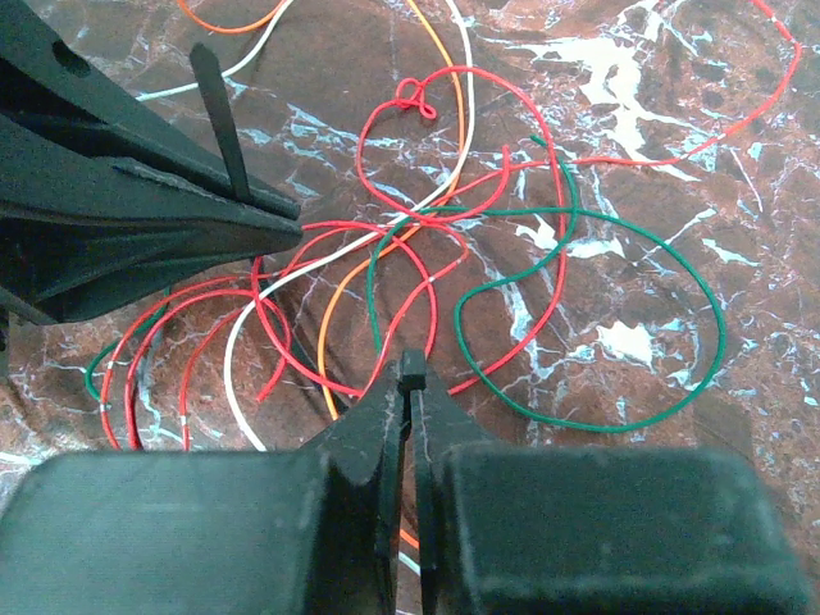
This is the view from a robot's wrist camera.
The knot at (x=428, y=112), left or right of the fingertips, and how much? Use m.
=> 0.012 meters to the right
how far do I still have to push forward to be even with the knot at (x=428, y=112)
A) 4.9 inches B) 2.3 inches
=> A
